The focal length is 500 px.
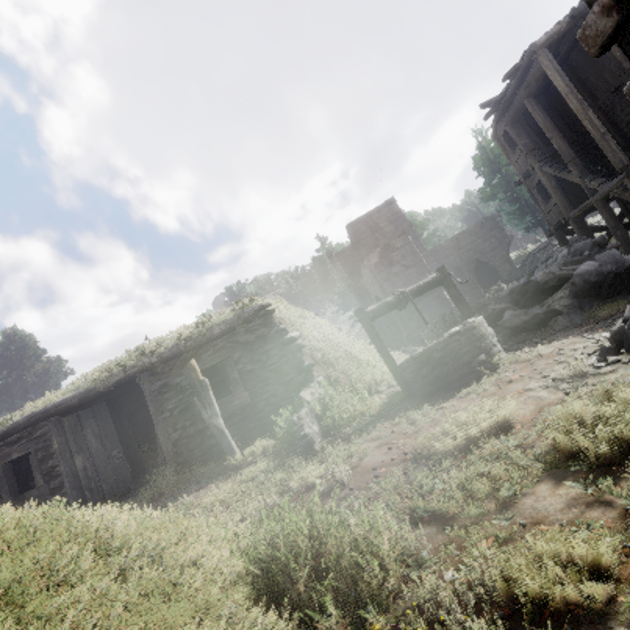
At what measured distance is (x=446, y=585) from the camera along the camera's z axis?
3.40 metres

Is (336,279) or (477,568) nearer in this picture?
(477,568)

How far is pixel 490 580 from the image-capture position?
10.6ft

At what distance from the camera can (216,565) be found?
13.0 ft

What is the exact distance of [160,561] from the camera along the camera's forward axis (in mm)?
3682

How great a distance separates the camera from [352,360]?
13.2 m

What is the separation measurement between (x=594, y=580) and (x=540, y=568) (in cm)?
32

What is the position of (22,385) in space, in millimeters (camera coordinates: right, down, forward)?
(-26611, 6333, 46744)

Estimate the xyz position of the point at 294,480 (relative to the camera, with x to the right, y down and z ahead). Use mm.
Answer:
(-271, 2322, 7146)

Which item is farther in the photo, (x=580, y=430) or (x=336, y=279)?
(x=336, y=279)

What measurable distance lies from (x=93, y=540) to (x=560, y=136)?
20.6 meters

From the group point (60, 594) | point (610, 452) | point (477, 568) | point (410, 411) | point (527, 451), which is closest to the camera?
point (60, 594)

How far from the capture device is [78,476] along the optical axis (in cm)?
1238

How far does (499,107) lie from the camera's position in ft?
68.5

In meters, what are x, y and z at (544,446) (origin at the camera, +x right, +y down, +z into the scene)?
(2.32, 1.31, 5.02)

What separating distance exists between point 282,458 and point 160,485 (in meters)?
3.57

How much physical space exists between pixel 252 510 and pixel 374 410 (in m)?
3.57

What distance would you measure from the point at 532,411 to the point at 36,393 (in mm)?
50154

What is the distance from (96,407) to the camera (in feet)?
42.5

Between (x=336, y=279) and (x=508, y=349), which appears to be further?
(x=336, y=279)

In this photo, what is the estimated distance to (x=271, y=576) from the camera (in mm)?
4048

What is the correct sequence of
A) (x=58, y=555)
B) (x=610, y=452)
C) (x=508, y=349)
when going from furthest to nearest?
(x=508, y=349) → (x=610, y=452) → (x=58, y=555)

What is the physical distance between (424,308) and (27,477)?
19.4 meters
